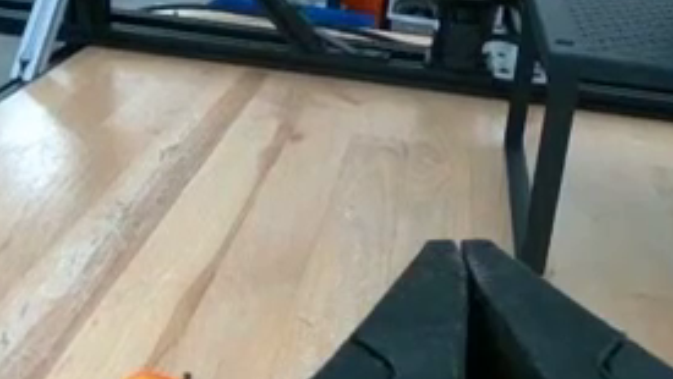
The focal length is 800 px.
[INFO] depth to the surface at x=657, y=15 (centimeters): 49.6
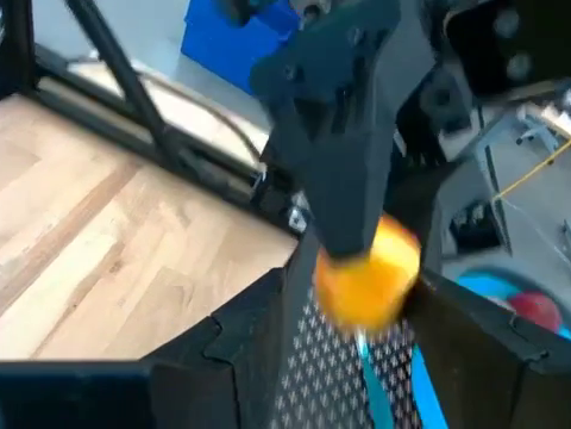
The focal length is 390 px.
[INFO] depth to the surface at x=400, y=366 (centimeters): 31.0
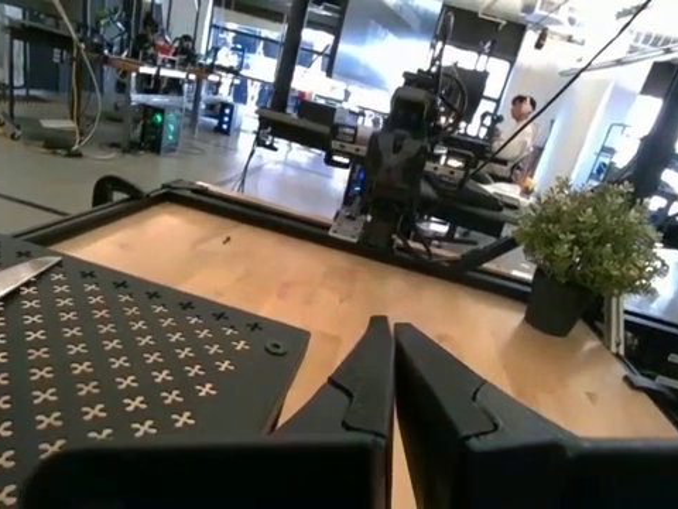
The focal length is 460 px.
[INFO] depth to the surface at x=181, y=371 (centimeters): 15.8
